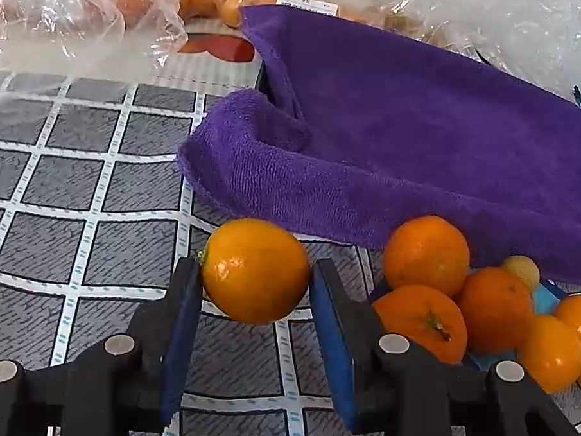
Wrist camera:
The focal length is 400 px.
Edge to edge, the bigger mandarin near (255, 272) spans 3 centimetres.
The nearer to the camera, of the purple towel near (377, 130) and the bigger mandarin near (255, 272), is the bigger mandarin.
